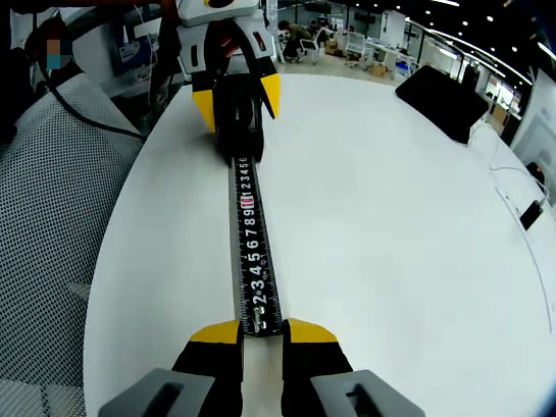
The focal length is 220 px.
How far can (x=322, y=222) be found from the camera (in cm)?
18.1

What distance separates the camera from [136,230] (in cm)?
16.8

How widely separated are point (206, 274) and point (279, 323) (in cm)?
6.5

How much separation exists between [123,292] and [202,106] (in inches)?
7.76

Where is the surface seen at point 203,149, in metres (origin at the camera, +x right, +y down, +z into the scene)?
(-0.090, -0.073, 0.247)

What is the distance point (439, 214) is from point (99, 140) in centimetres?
41.6

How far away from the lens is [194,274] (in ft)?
0.481

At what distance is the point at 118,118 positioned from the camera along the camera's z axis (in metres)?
0.238

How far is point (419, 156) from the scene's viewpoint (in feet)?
0.856

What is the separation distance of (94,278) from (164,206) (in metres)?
0.100

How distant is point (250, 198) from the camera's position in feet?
0.604

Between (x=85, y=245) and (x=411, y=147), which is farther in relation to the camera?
(x=411, y=147)

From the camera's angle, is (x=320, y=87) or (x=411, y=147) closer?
(x=411, y=147)

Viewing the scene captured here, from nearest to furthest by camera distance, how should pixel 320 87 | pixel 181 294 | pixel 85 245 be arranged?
pixel 181 294 → pixel 85 245 → pixel 320 87

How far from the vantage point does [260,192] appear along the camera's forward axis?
0.202 metres

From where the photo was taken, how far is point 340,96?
0.378 metres

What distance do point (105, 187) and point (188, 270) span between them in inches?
6.56

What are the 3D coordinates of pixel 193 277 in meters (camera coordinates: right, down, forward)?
(-0.062, 0.051, 0.145)

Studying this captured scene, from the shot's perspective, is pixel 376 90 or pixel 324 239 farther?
pixel 376 90

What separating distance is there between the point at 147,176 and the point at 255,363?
219 millimetres

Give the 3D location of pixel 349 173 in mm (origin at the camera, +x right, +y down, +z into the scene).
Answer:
(78, -38, 224)

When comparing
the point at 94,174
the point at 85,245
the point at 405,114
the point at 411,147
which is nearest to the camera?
the point at 85,245

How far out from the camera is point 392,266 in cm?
15.5
